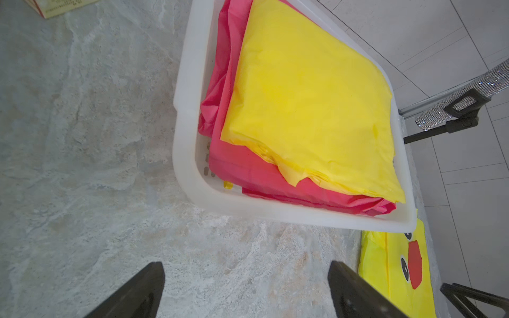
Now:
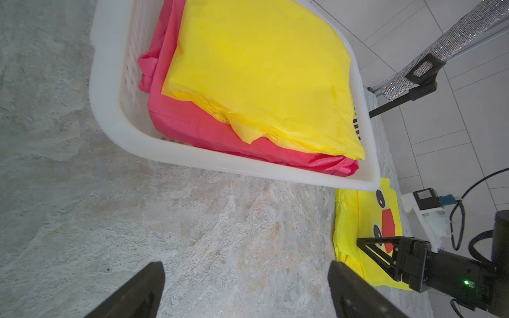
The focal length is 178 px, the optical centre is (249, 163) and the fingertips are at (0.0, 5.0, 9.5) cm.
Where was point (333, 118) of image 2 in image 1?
[375, 159]
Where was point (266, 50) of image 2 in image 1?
[314, 93]
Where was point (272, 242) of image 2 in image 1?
[299, 272]
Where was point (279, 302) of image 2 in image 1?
out of view
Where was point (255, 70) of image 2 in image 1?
[304, 113]
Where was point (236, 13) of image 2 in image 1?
[289, 59]
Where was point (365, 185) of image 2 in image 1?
[399, 227]
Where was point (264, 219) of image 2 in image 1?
[293, 248]
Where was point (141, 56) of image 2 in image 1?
[202, 103]
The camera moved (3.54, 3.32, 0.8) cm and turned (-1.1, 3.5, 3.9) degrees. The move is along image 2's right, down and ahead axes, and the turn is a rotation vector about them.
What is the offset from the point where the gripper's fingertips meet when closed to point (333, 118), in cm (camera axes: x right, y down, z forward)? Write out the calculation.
In image 1: (375, 159)
Lens distortion: small, but non-square pixels can throw off triangulation
Depth ≈ 22.3 cm
Right of the camera ≈ 10.6 cm
Down from the camera ≈ -5.3 cm
From the fingertips = (right, down, depth) − fingertips = (10.6, -5.3, 22.3) − (0.0, 5.0, 9.5) = (10.6, -10.3, 12.8) cm
Between the fingers? no
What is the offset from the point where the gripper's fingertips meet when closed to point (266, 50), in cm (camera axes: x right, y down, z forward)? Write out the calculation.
In image 1: (314, 93)
Lens distortion: small, but non-square pixels can throw off triangulation
Depth ≈ 18.7 cm
Right of the camera ≈ 1.8 cm
Down from the camera ≈ -11.2 cm
From the fingertips = (right, down, depth) − fingertips = (1.8, -11.2, 18.7) − (0.0, 5.0, 9.5) = (1.8, -16.2, 9.2) cm
Between the fingers? no
